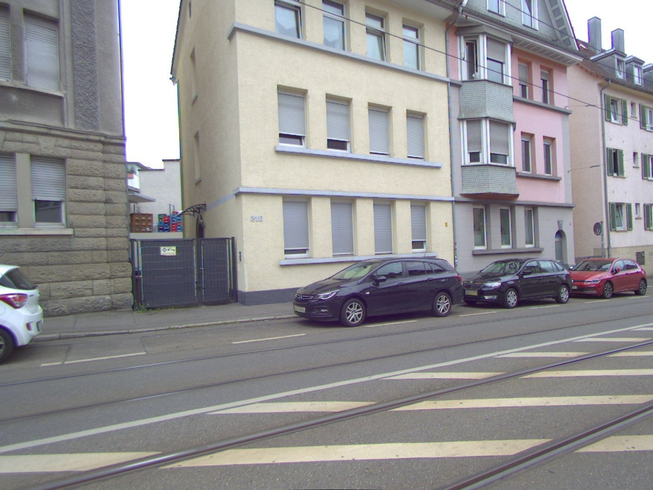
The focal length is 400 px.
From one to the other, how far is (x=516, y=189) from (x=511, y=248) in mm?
2644

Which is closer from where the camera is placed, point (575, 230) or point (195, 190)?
point (195, 190)

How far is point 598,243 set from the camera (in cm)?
2147

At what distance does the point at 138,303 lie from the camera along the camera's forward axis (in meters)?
11.2

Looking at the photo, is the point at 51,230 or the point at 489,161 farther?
the point at 489,161

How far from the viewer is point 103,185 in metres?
10.5

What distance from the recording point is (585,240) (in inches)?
874

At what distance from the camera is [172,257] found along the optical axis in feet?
37.5

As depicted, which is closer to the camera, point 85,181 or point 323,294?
point 323,294

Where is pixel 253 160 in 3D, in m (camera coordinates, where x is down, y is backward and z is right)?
(-2.38, -11.88, -2.14)

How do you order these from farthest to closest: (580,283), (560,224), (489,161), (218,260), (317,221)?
(560,224)
(489,161)
(580,283)
(317,221)
(218,260)

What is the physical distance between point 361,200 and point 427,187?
122 inches

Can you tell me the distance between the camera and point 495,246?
1694 cm

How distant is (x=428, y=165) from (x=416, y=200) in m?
1.36

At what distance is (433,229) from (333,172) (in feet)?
15.6

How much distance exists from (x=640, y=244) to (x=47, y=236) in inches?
1137

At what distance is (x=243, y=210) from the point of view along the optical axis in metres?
11.7

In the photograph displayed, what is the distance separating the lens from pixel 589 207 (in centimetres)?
2186

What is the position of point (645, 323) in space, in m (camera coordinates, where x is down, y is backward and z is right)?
(1.57, -8.19, 6.66)

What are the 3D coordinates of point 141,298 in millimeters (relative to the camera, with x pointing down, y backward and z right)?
(1414, -11126, -5030)

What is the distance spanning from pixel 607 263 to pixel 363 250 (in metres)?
9.41

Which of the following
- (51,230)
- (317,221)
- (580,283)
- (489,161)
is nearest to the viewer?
(51,230)

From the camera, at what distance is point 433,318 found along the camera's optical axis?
933 cm
